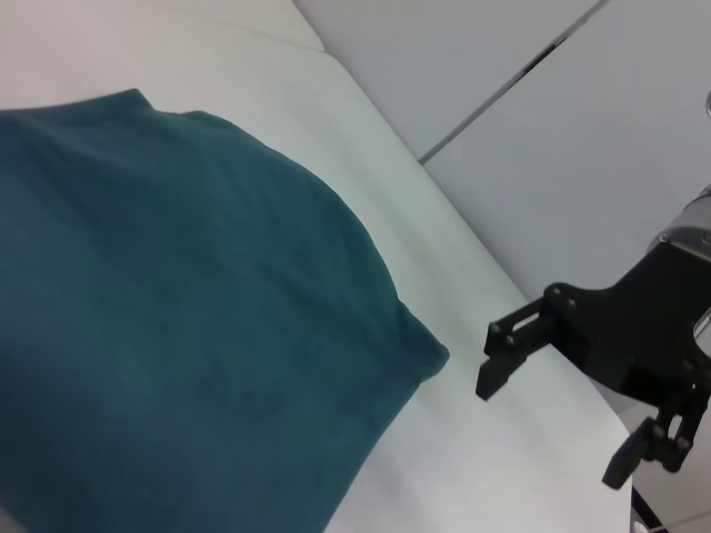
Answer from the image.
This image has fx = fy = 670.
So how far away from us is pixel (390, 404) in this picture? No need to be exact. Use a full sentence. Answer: The distance between the camera and pixel (390, 404) comes out to 41 cm.
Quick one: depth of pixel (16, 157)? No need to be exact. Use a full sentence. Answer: As far as I can tell, pixel (16, 157) is 31 cm from the camera.
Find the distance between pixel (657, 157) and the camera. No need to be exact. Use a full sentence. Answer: Pixel (657, 157) is at a depth of 71 cm.
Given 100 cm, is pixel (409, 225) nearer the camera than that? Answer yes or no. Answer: Yes
